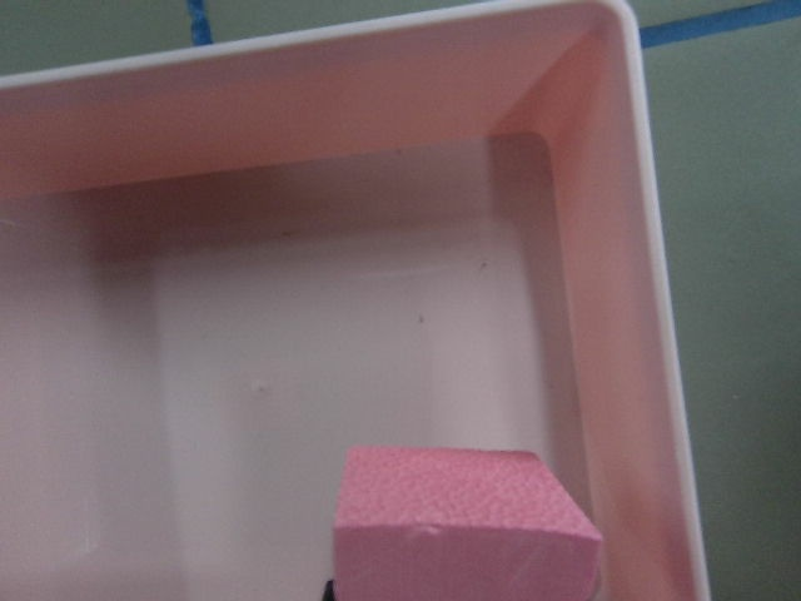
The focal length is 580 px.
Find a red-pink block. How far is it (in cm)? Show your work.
Location: (438, 525)
Endpoints: (336, 523), (591, 523)
Size in pixels = 591 - 336 = 255 px
True size ≈ 5.0 cm
Depth = focal length · true size / size in pixels = 580 · 5.0 / 255 = 11.4 cm
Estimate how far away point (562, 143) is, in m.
0.258
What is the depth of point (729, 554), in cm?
26.4
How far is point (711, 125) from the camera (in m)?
0.272
